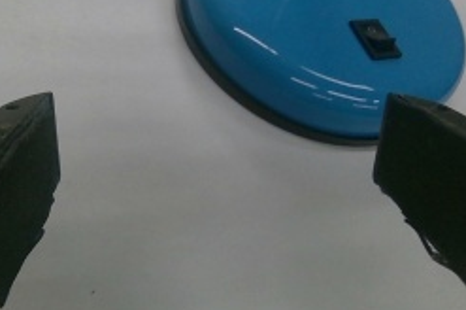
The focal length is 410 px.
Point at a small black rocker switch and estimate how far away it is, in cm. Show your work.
Location: (378, 38)
Edge pixels: (362, 19), (389, 58)
Apparent span = √((389 − 362)² + (58 − 19)²) = 47 px
Real span ≈ 2.1 cm
Distance = focal length × real span ÷ apparent span = 410 × 2.1 ÷ 47 = 18.3 cm
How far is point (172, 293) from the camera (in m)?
0.126
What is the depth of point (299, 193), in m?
0.154
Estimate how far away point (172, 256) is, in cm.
13.3
